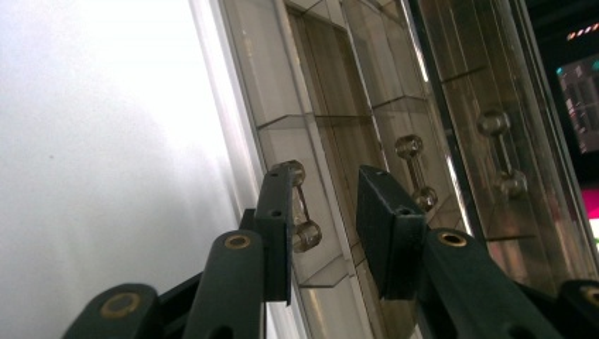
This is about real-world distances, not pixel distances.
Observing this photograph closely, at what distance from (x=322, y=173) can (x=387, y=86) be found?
5.7 cm

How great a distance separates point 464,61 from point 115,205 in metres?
0.14

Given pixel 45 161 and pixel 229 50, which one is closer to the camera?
pixel 45 161

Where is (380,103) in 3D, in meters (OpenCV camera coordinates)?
(0.040, -0.032, 0.148)

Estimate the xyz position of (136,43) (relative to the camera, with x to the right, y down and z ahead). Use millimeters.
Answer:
(-55, -43, 103)

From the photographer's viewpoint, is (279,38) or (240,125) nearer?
(240,125)

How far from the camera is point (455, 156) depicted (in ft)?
0.43

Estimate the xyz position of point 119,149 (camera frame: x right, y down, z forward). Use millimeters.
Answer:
(-54, -6, 92)

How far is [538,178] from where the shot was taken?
0.378 feet

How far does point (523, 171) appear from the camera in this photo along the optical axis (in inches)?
4.60

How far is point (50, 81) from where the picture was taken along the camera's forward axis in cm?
8.2

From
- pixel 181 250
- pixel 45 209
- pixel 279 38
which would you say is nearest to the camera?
pixel 45 209

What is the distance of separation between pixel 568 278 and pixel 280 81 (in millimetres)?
150

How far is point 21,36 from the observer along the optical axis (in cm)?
7.9

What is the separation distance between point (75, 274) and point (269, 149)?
0.09 metres

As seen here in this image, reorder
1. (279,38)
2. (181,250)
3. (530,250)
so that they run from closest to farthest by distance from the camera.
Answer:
(181,250), (530,250), (279,38)

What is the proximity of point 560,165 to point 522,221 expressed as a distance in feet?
0.08

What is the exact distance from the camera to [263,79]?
0.15 m

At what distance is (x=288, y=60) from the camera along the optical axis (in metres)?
0.17

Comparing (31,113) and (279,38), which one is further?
(279,38)

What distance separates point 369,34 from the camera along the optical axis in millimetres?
147

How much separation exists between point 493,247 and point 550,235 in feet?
0.07

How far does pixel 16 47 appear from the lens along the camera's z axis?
7.8 cm
